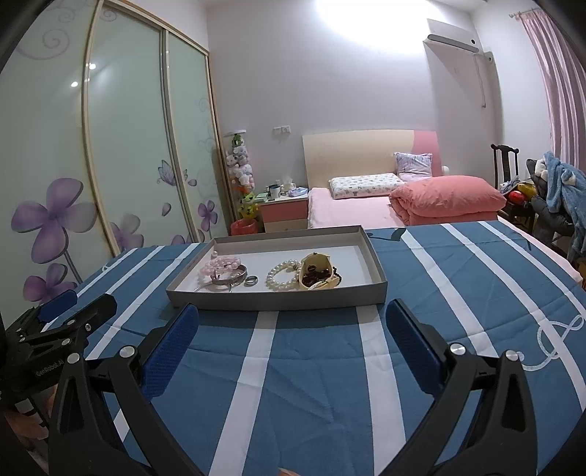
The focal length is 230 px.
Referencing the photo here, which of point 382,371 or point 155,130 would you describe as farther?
point 155,130

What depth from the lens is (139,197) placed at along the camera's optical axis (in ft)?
3.695

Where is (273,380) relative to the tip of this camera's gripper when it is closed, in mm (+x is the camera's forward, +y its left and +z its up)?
(67, 21, -109)

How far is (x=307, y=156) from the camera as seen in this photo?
2176mm

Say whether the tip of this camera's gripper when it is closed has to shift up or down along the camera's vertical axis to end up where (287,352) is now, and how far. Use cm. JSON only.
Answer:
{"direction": "down", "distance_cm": 9.2}

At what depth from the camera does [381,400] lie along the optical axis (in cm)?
15.5

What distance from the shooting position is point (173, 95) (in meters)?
1.363

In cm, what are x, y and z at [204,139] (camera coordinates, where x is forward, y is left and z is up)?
(193.0, 85.0, 95.5)

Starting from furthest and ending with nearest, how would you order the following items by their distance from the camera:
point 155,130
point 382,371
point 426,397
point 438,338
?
point 155,130
point 382,371
point 426,397
point 438,338

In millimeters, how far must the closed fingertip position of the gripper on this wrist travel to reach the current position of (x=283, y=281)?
239

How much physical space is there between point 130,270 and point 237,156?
1849mm

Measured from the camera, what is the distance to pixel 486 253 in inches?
12.83

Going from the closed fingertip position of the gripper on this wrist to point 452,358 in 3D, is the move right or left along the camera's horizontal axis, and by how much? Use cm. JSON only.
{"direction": "right", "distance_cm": 5.4}

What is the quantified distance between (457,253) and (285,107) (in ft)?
7.280

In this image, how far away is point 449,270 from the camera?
0.312 meters

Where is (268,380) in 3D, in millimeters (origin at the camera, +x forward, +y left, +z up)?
(198, 25, -146)

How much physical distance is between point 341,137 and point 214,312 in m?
2.173

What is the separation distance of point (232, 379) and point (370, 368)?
14.5cm

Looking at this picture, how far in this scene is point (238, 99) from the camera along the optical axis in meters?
2.041

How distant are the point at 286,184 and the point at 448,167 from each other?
188.1 cm

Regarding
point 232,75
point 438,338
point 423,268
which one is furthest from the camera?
point 232,75

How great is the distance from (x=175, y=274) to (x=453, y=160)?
111.13 inches

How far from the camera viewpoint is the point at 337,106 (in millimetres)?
1993

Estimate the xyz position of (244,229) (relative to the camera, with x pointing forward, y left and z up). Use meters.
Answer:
(2.101, 0.457, 0.084)

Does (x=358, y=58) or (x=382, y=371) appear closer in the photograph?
(x=382, y=371)

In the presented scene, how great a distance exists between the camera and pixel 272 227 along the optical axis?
7.217 ft
